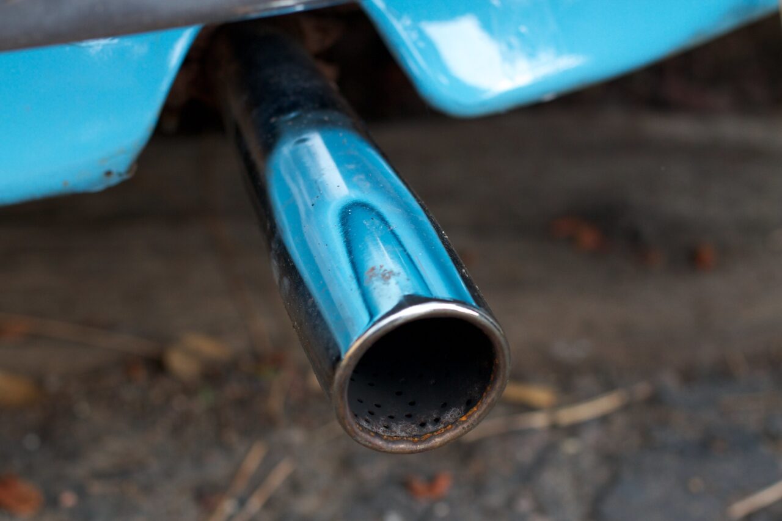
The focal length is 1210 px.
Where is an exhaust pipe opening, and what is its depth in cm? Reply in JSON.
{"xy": [421, 378], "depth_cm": 37.1}
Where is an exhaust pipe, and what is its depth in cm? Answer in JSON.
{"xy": [357, 258], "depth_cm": 33.6}
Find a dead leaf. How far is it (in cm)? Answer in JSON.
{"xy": [195, 356], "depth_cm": 66.9}
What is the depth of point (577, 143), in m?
0.835
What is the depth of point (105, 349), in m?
0.672
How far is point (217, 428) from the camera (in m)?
0.633
